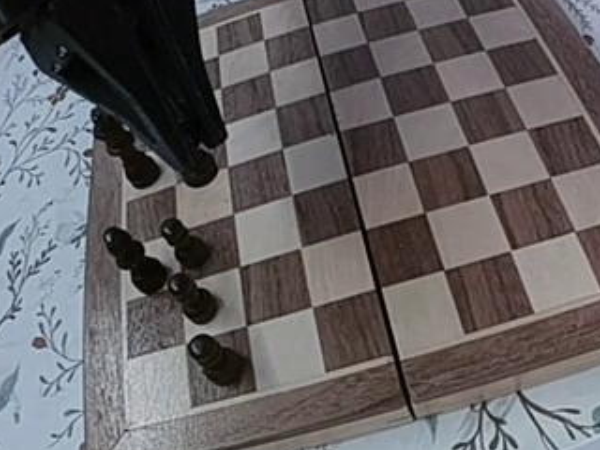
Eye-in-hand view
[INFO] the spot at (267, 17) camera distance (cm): 38.9
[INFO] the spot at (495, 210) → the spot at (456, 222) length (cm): 1.8
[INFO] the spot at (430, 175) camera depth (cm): 28.9
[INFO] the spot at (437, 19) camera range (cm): 34.8
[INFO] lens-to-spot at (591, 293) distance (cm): 23.7
